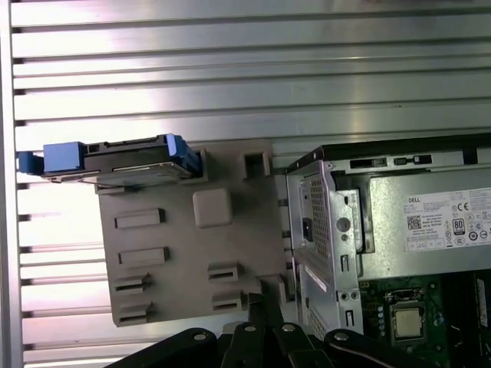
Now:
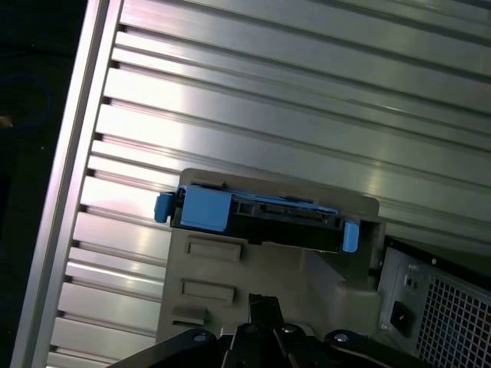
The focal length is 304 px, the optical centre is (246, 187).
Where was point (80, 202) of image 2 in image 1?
[18, 214]
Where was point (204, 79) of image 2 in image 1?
[95, 83]
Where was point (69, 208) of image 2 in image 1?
[10, 222]
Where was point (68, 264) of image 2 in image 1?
[21, 269]
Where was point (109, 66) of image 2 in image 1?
[14, 95]
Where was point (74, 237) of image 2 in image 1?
[21, 244]
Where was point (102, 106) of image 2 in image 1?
[16, 129]
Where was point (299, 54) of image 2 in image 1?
[168, 41]
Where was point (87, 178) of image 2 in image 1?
[20, 192]
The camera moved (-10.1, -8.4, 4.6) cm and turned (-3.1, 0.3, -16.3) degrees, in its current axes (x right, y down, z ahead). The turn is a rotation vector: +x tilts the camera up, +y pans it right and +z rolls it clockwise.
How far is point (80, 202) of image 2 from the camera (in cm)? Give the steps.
Match in image 1: (18, 214)
Lens distortion: small
With the camera's turn undone = (18, 214) rotated by (3.1, -0.3, 16.3) degrees = (19, 132)
Parallax in y = 132 - 202 = -70 px
Pixels from centre = 132 - 187 = -55 px
Depth = (focal length × move down - pixels from centre × move ahead) / parallax = (304 × (-8.4) - (-55) × 4.6) / (-70) = (-2553.6 - (-253)) / (-70) = -2300.6 / (-70) = 32.9 cm
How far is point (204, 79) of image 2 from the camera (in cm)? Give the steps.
Match in image 1: (95, 83)
Lens distortion: small
With the camera's turn undone = (95, 83) rotated by (3.1, -0.3, 16.3) degrees = (128, 24)
Parallax in x = 128 - 204 = -76 px
Pixels from centre = 128 - 246 = -118 px
Depth = (focal length × move right - pixels from centre × move ahead) / parallax = (304 × (-10.1) - (-118) × 4.6) / (-76) = (-3070.4 - (-542.8)) / (-76) = -2527.6 / (-76) = 33.3 cm
